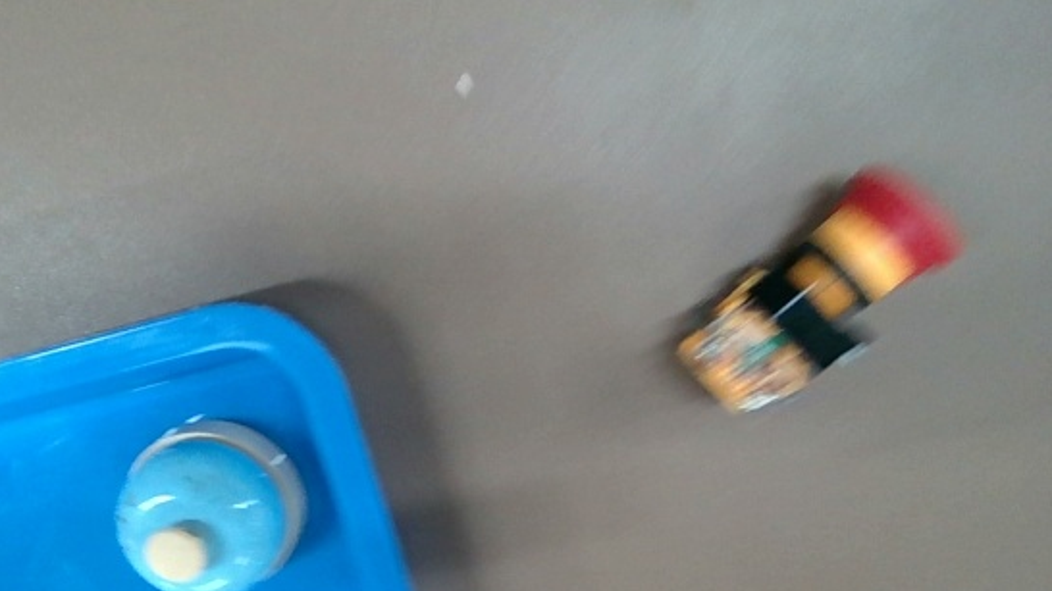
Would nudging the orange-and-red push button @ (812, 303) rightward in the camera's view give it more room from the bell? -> yes
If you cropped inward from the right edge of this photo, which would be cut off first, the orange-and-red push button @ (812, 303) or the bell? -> the orange-and-red push button
